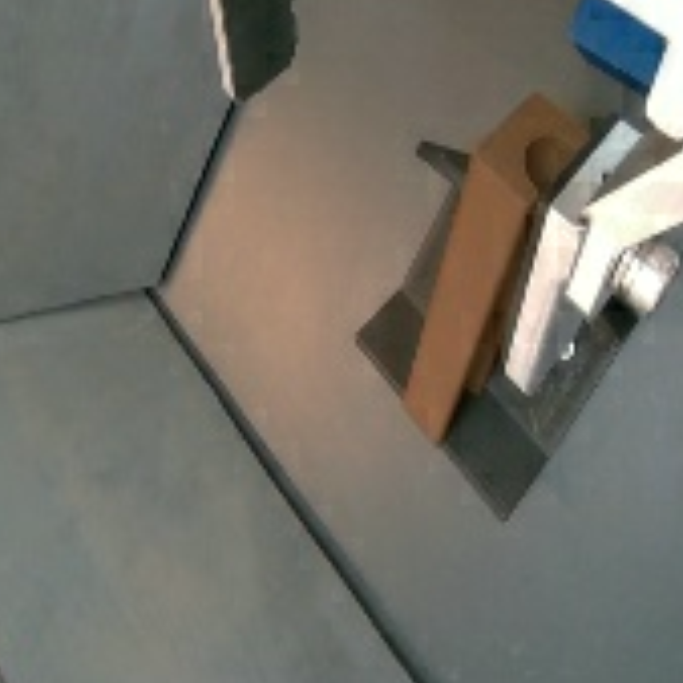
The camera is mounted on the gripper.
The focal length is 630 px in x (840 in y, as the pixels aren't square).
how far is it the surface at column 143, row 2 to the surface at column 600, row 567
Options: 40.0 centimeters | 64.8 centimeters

40.0 centimeters

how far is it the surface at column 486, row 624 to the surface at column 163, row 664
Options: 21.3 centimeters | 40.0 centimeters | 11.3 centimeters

21.3 centimeters

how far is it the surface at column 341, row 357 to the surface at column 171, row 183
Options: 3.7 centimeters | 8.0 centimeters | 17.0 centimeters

17.0 centimeters

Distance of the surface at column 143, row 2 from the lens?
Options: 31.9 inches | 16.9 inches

16.9 inches

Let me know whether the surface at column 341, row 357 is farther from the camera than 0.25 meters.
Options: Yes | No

Yes

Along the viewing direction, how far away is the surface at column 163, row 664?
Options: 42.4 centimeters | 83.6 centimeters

42.4 centimeters

